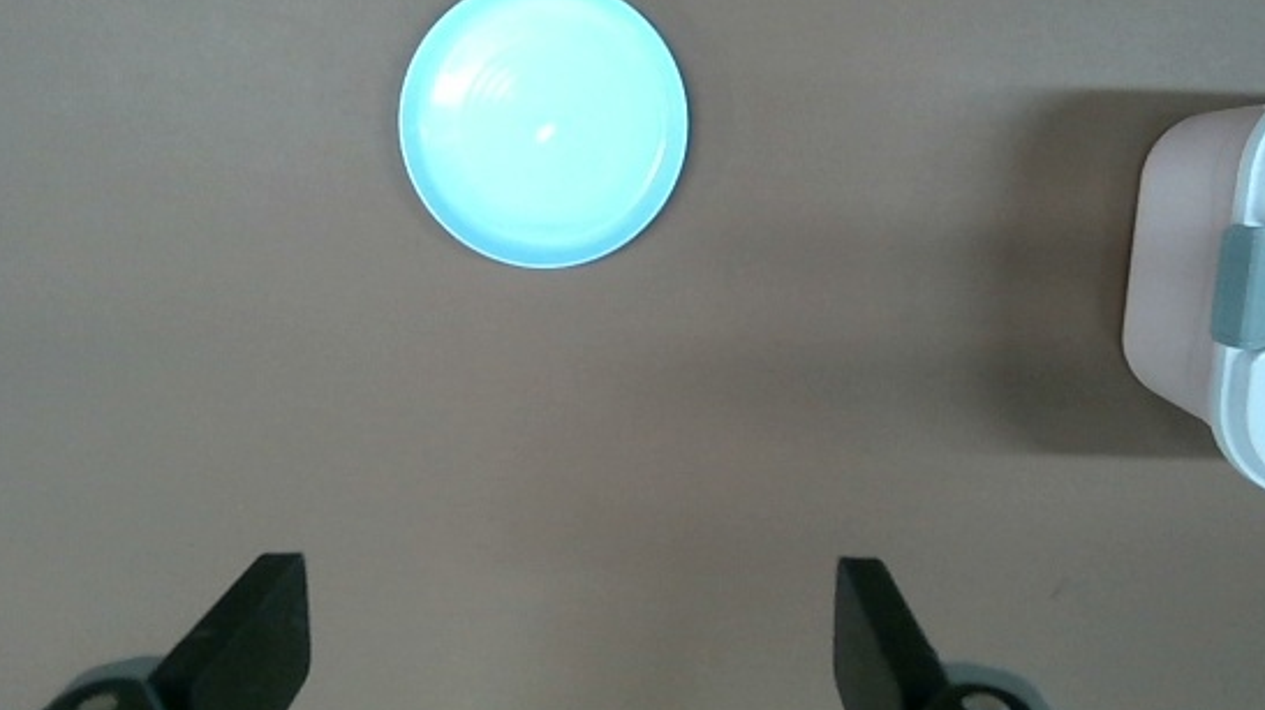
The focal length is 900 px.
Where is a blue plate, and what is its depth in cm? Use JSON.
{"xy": [544, 98], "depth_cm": 58.9}
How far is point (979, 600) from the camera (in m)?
0.66
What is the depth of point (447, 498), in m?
0.63
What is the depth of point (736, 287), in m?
0.62
